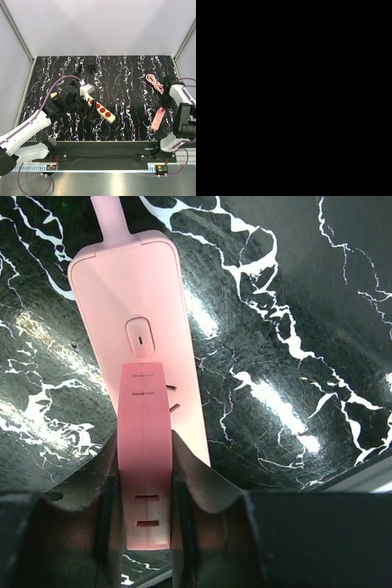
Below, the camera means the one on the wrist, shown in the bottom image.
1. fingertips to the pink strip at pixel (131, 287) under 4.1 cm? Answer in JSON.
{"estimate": false}
